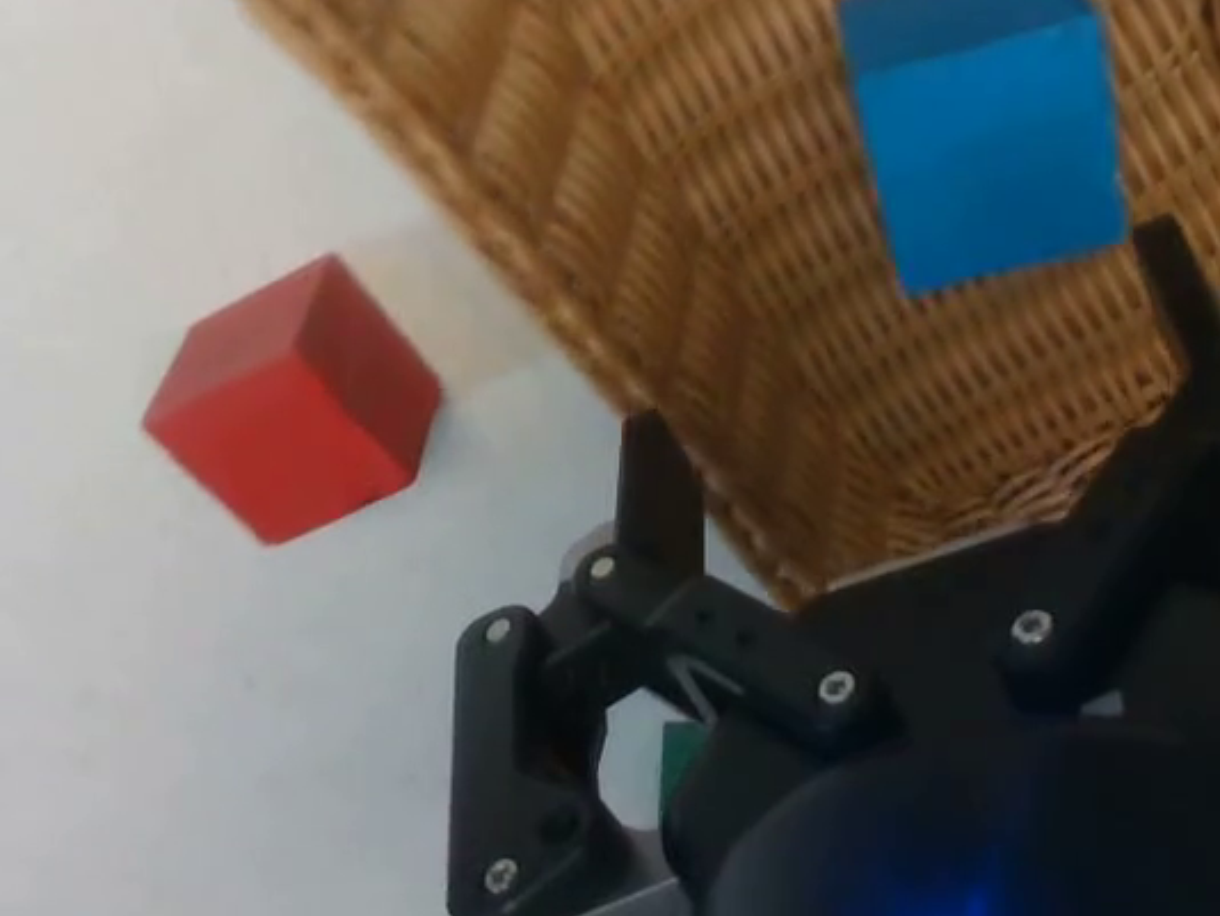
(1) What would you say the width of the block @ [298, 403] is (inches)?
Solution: 2.6
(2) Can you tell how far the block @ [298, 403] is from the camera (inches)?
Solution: 13.7
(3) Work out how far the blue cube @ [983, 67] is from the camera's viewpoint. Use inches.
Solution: 10.2
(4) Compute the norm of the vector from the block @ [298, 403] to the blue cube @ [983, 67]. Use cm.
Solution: 18.7
